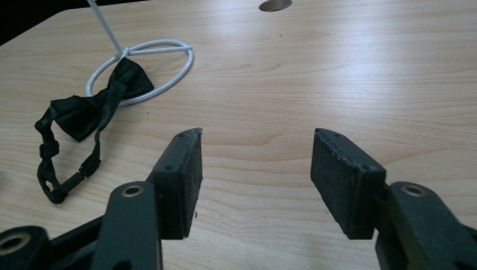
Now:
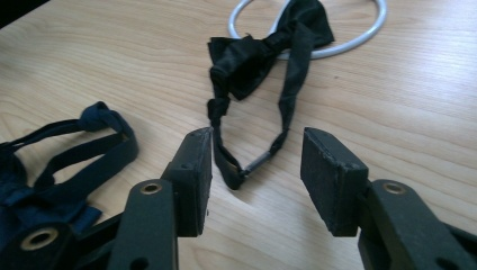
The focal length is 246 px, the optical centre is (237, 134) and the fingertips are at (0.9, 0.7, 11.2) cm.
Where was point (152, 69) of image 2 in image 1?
[20, 129]
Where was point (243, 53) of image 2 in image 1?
[63, 108]
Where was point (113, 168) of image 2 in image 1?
out of view
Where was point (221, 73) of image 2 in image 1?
[40, 125]
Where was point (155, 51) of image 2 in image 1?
[26, 114]
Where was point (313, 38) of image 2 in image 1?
[124, 90]
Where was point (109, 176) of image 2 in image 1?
out of view
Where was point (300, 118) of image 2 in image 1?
[116, 146]
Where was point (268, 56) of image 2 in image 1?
[96, 107]
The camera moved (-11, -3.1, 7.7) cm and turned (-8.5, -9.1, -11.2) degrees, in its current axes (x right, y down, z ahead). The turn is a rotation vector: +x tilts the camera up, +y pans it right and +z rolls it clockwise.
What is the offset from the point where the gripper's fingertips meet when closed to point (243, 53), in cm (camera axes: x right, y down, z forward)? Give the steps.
In image 1: (63, 108)
Lens distortion: small
Without the rotation = (63, 108) rotated by (8.5, 9.1, 11.2) degrees = (122, 46)
Disparity in x = 122 - 243 = -121 px
Pixels from centre = 122 - 237 = -115 px
Depth = (focal length · move right - pixels from centre · move ahead) / disparity = (246 · (-11) - (-115) · 7.7) / (-121) = (-2706 - (-885.5)) / (-121) = -1820.5 / (-121) = 15.0 cm
Right of the camera = (x - centre x) · depth / focal length = (243 - 237) · 15.0 / 246 = 0.4 cm
Down from the camera = (y - centre y) · depth / focal length = (53 - 134) · 15.0 / 246 = -4.9 cm
From the fingertips = (right, down, depth) - fingertips = (0.4, -4.9, 15.0) - (0.9, 0.7, 11.2) = (-0.5, -5.6, 3.8) cm
Is that point where the fingertips would close? no
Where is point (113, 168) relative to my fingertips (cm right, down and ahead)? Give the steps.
In image 1: out of view, so can't triangulate
Estimated depth ≈ 14.7 cm
Right of the camera = (x - centre x) · depth / focal length = (113 - 237) · 14.7 / 246 = -7.4 cm
Down from the camera = (y - centre y) · depth / focal length = (168 - 134) · 14.7 / 246 = 2.0 cm
From the fingertips = (right, down, depth) - fingertips = (-7.4, 2.0, 14.7) - (0.9, 0.7, 11.2) = (-8.3, 1.3, 3.5) cm
Is that point where the fingertips would close? no
